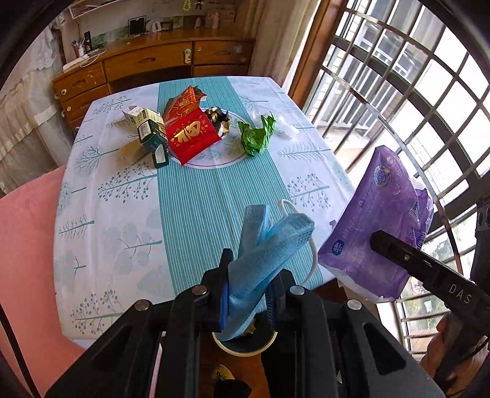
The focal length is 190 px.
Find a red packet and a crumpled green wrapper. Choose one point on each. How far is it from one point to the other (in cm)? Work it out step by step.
Red packet: at (191, 132), depth ≈ 32.2 cm
Crumpled green wrapper: at (256, 135), depth ≈ 35.2 cm
Offset across the image ≈ 12.1 cm
Depth offset = 35.2 − 32.2 = 3.0 cm
Total distance = √(offset across the image² + depth offset²) = √(12.1² + 3.0²) = 12.5 cm
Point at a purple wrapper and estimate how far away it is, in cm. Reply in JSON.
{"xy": [377, 220], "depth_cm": 13.1}
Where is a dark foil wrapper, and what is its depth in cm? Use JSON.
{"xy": [219, 118], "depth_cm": 34.7}
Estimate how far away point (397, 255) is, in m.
0.110
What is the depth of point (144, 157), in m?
0.329
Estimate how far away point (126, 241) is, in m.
0.252
